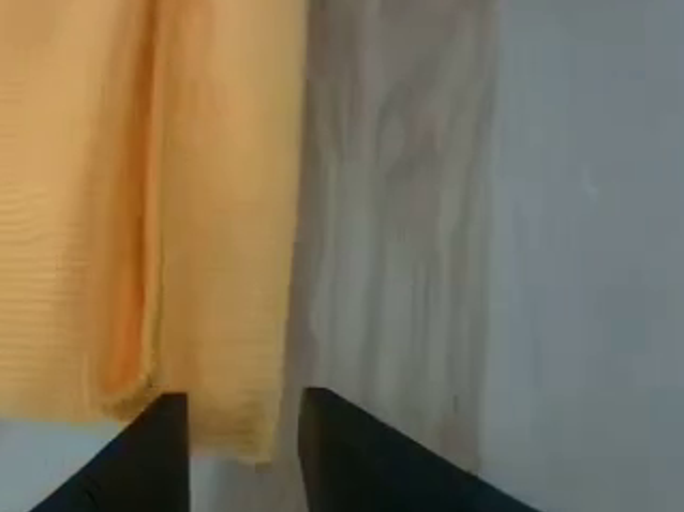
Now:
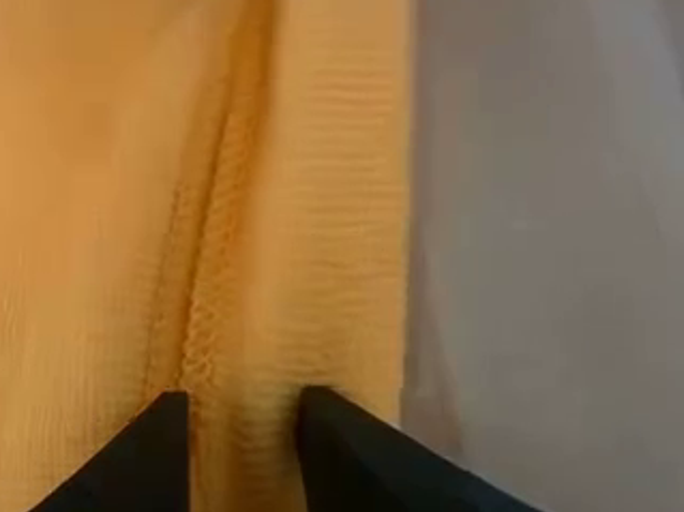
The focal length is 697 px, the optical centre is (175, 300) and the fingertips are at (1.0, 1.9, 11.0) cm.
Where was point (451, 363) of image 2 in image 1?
[490, 307]
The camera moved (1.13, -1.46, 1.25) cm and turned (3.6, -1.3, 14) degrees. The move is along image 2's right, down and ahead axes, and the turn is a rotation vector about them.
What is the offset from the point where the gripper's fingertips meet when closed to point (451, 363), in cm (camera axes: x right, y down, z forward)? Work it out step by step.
In image 1: (490, 307)
Lens distortion: small
With the camera's turn undone = (490, 307) rotated by (-3.6, 1.3, -14) degrees = (506, 272)
Shift in y = 272 - 363 = -91 px
Pixels from centre = 272 - 300 = -28 px
Depth = (focal length * move down - pixels from centre * move ahead) / shift = (697 * (-1.46) - (-28) * 1.25) / (-91) = (-1017.62 - (-35)) / (-91) = -982.62 / (-91) = 10.8 cm
Right of the camera = (x - centre x) * depth / focal length = (451 - 175) * 10.8 / 697 = 4.3 cm
Down from the camera = (y - centre y) * depth / focal length = (363 - 300) * 10.8 / 697 = 1.0 cm
From the fingertips = (right, down, depth) - fingertips = (4.3, 1.0, 10.8) - (1.0, 1.9, 11.0) = (3.3, -0.9, -0.2) cm
Would closing now pinch that exact spot? maybe
